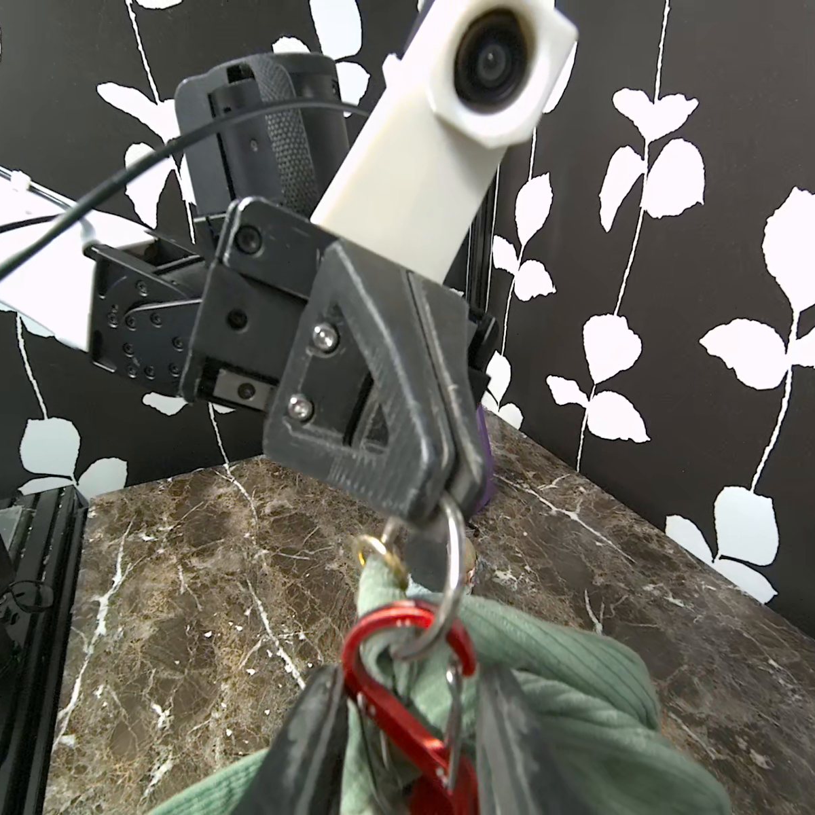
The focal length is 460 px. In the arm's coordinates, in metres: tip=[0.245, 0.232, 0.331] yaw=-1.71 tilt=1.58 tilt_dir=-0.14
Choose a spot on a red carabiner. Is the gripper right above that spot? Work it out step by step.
Red carabiner: at (382, 708)
Going straight down, the gripper lands at: (408, 679)
Error right in the picture ≈ -0.005 m
Error up in the picture ≈ -0.012 m
Picture right, in the arm's axes = (cos(yaw), sin(yaw)) = (cos(-1.71), sin(-1.71)) = (-0.139, -0.990)
Picture up, in the arm's axes = (-sin(yaw), cos(yaw)) = (0.990, -0.139)
Move = error right · picture right + error up · picture up = -0.005 · (-0.139, -0.990) + (-0.012) · (0.990, -0.139) = (-0.011, 0.007) m
New position = tip + move = (0.245, 0.232) + (-0.011, 0.007) = (0.234, 0.239) m
Length of the move = √((-0.011)² + 0.007²) = 0.013 m
Lined up (within 0.02 m)? 0.013 < 0.02, so yes
